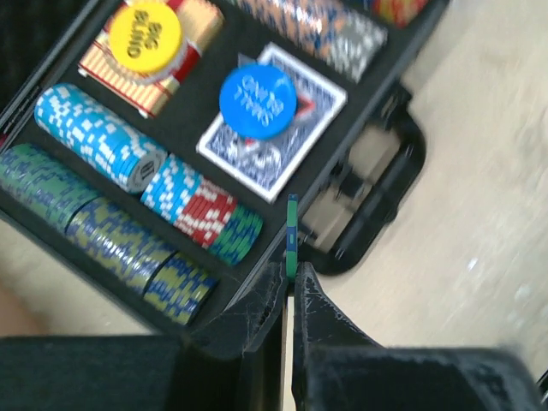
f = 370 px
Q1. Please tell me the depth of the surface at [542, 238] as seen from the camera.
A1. It's roughly 27.3 centimetres from the lens.

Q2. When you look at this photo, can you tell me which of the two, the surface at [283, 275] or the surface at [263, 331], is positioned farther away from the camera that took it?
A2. The surface at [283, 275].

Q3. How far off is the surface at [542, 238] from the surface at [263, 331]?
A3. About 29.1 centimetres apart.

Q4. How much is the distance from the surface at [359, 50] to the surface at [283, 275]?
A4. They're about 17.9 centimetres apart.

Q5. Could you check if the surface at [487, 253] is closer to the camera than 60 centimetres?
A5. Yep.

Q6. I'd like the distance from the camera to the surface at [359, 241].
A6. Roughly 27.2 centimetres from the viewpoint.

